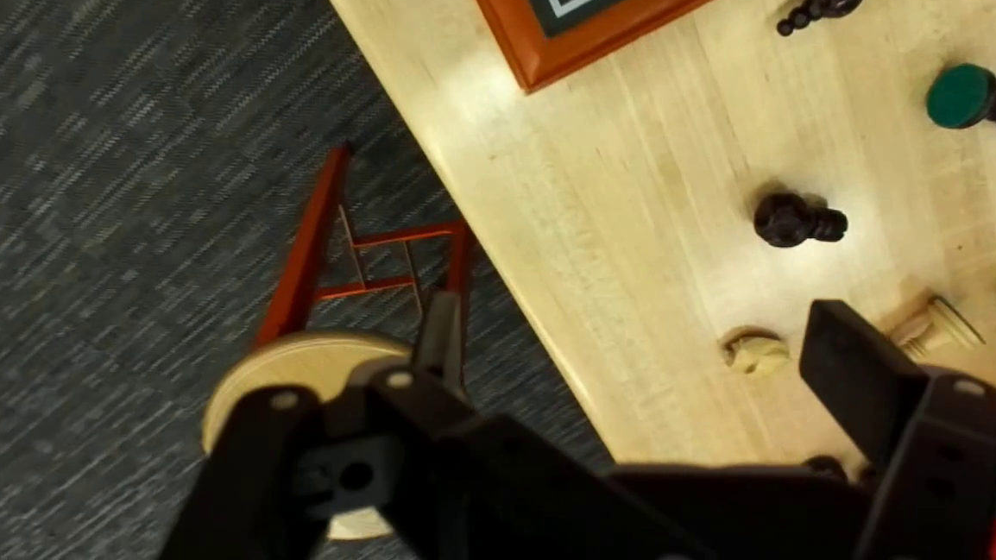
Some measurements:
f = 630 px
If the camera were level and pointing due north, would the dark pawn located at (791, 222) be toward the west or east?
=> east
Which side of the photo is the dark pawn not on, left or right?
=> left
